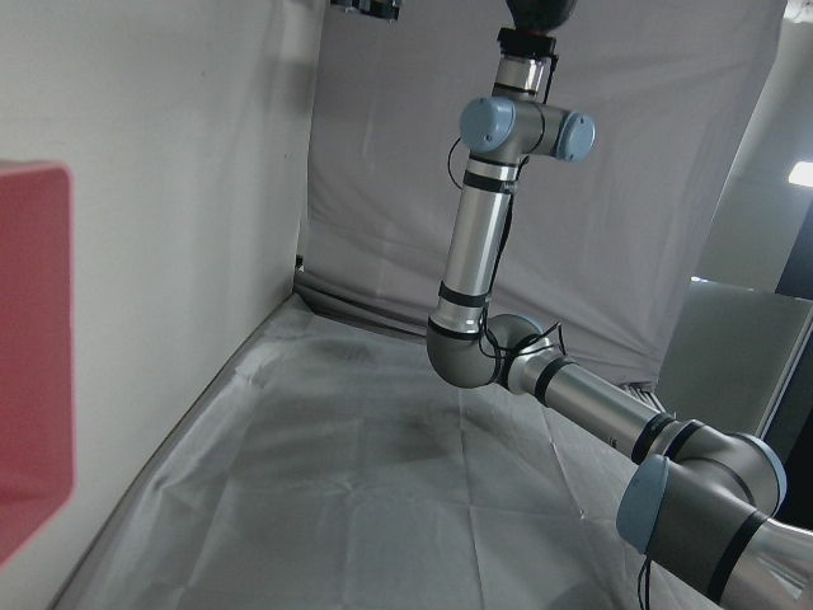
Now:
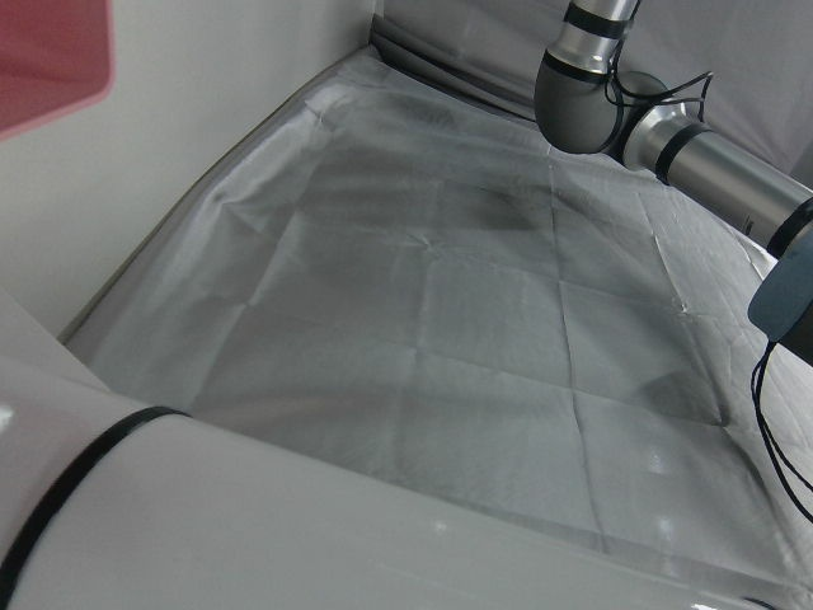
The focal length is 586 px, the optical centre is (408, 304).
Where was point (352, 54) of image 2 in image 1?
[277, 308]
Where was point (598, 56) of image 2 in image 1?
[470, 320]
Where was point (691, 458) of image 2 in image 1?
out of view
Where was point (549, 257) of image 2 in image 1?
[459, 483]
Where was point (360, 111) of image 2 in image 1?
[286, 362]
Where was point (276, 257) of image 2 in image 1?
[212, 531]
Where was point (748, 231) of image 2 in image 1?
[615, 446]
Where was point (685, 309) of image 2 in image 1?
[582, 516]
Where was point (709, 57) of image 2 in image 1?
[573, 280]
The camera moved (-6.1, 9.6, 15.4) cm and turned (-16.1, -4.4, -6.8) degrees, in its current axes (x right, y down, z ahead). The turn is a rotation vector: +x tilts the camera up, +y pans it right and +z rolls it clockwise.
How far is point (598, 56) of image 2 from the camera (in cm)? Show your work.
Same point in image 1: (470, 320)
Lens distortion: small
With the camera's turn undone = (470, 320) rotated by (16.1, 4.4, 6.8) degrees = (526, 162)
Disparity in y = 162 - 56 = 106 px
Pixels from centre = 162 - 304 = -142 px
Depth = (focal length * move down - pixels from centre * move ahead) / disparity = (586 * 9.6 - (-142) * 15.4) / 106 = (5625.6 - (-2186.8)) / 106 = 7812.4 / 106 = 73.7 cm
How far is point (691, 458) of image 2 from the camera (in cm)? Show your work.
Same point in image 1: out of view, so can't triangulate
Depth by eye ~ 60.6 cm
